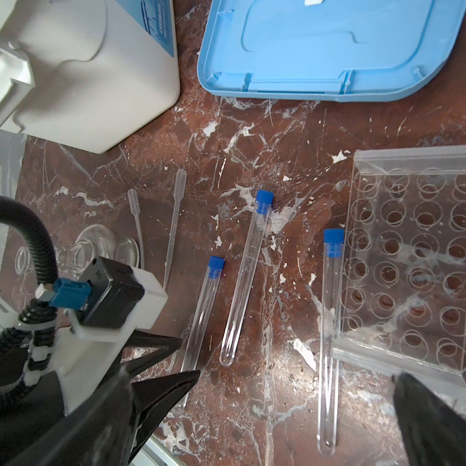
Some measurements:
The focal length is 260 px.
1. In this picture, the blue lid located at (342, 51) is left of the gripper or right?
right
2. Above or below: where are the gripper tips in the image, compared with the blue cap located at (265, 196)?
below
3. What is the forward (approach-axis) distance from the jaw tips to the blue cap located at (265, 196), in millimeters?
approx. 171 millimeters
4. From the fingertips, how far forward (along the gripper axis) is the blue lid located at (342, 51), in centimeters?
approx. 20.7 centimeters
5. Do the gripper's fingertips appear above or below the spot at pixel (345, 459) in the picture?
above
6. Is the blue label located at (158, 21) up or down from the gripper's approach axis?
up
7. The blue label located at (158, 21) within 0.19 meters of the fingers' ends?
no
